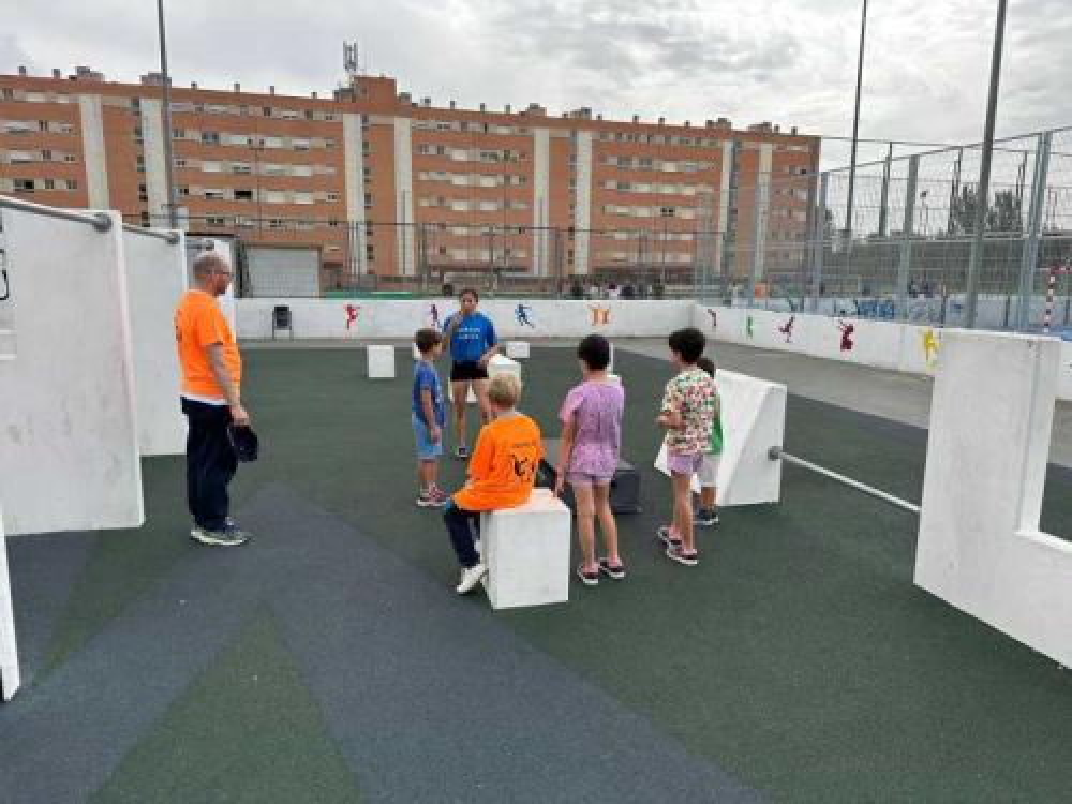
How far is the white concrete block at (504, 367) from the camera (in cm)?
821.1
